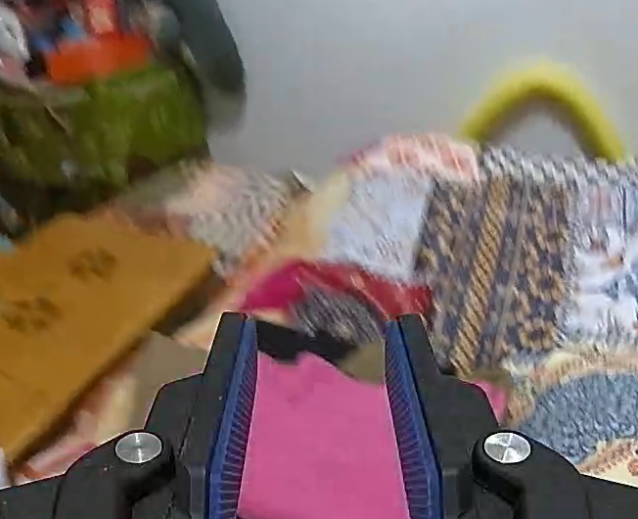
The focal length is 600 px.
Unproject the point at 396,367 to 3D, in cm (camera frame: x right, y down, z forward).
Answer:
(1.4, 1.9, 10.7)

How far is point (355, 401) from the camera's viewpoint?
0.503 metres

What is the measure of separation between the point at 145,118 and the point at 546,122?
1060mm

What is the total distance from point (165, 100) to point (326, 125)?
46.8 cm

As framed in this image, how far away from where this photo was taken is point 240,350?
0.349ft

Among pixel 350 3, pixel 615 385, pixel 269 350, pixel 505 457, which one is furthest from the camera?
pixel 350 3

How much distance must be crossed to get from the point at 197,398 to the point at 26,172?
1792 millimetres

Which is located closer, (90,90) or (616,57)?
(616,57)

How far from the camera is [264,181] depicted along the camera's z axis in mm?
1128

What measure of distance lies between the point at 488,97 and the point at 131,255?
1011 millimetres

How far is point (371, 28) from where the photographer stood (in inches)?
59.53

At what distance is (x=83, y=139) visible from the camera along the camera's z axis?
150.6cm

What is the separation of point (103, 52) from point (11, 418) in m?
1.106

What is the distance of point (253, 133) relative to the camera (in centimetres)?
183.8

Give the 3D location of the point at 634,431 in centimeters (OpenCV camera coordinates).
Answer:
(23.9, 13.7, 40.6)

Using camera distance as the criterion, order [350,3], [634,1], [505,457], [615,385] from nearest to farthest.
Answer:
[505,457] < [615,385] < [634,1] < [350,3]

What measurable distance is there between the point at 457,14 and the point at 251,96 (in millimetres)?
674

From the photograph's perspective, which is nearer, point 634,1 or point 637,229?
point 637,229

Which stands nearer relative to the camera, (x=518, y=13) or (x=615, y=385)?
(x=615, y=385)

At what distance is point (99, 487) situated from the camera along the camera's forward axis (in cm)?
7.2

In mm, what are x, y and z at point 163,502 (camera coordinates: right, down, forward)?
(-20, 33, 75)

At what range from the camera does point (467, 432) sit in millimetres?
87

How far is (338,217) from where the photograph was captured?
804mm
